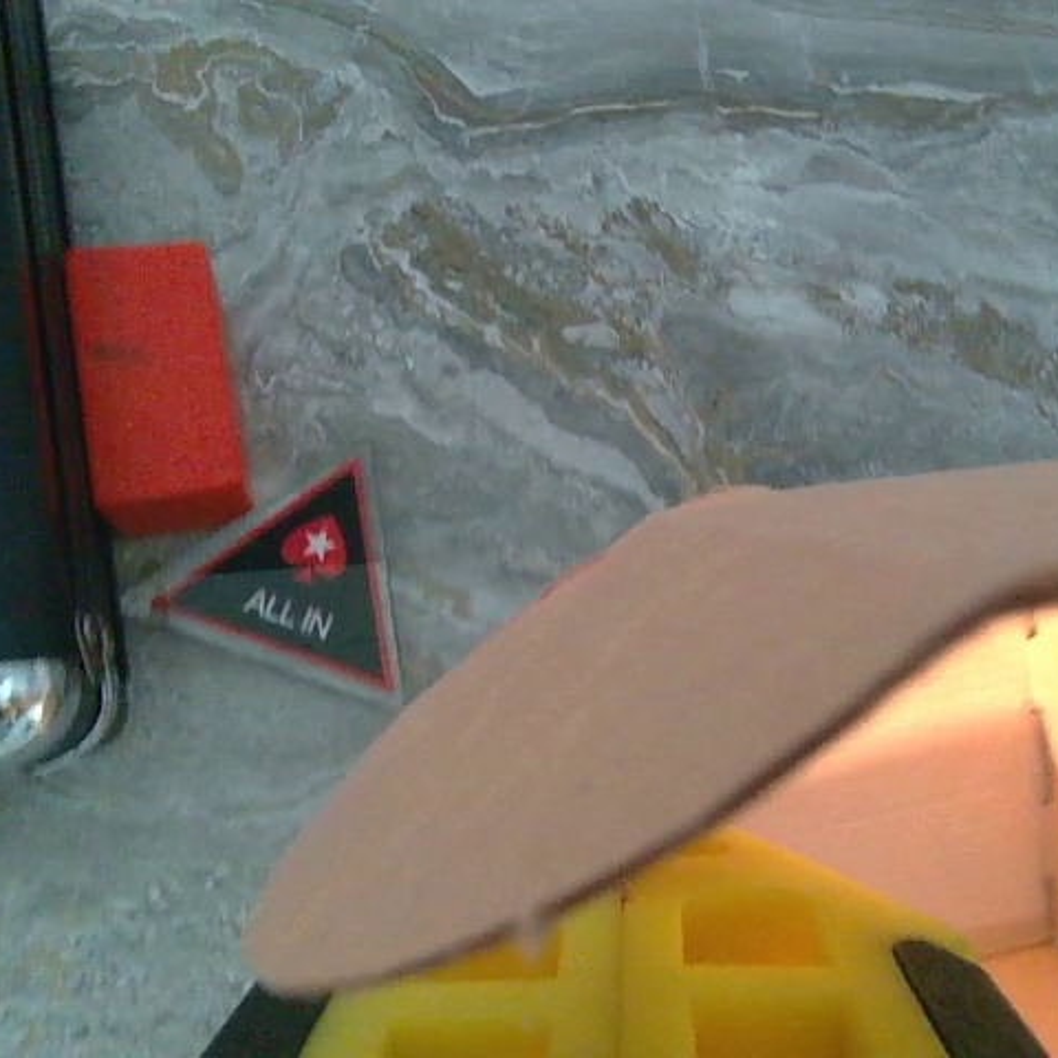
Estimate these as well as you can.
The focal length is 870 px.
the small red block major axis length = 6.4 cm
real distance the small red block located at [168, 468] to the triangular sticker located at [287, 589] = 3.9 cm
